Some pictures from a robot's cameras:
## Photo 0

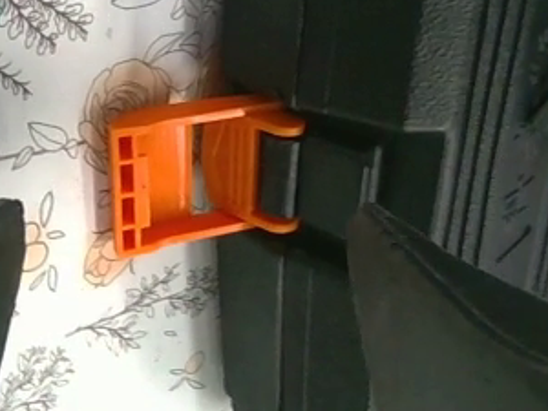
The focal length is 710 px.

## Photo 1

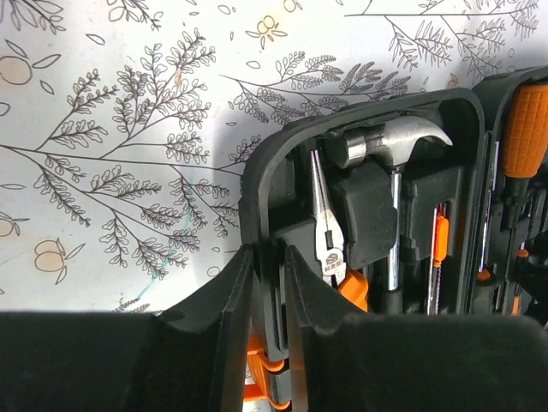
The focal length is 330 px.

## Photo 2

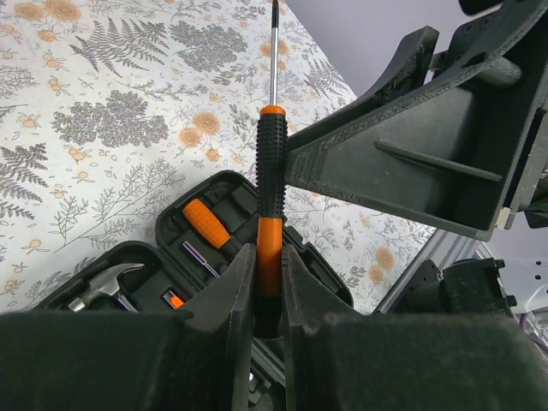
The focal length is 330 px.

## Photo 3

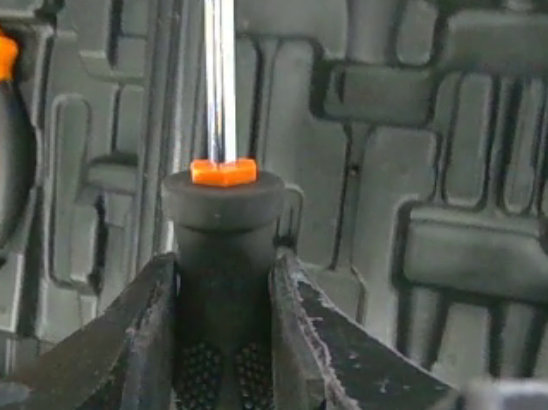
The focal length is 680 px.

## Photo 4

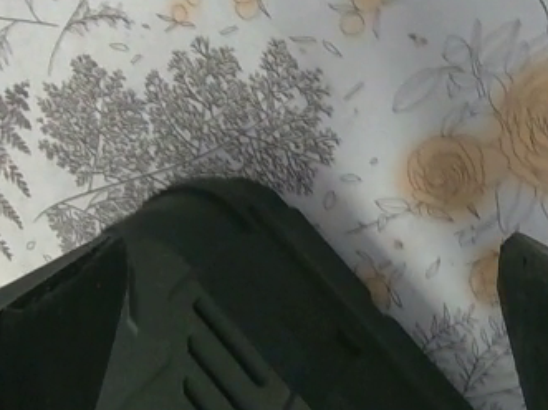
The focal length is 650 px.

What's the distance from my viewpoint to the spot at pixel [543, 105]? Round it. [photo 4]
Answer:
20 cm
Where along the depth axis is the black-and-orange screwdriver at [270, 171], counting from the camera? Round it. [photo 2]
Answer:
13 cm
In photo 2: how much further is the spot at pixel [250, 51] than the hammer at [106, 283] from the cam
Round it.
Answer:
29 cm
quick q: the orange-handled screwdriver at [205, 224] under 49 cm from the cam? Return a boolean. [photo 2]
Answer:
true
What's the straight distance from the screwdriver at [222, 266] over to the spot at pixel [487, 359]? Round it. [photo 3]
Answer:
13 cm
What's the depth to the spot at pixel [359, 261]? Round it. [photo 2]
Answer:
52 cm
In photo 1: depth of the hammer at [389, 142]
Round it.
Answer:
16 cm
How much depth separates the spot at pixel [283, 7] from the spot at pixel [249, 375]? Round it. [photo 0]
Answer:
6 cm
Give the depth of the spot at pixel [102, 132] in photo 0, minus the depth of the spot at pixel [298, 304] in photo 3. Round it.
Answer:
6 cm
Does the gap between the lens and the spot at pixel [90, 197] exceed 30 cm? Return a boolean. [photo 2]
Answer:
true
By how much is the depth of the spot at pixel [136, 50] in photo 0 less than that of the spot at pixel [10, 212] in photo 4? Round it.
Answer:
15 cm
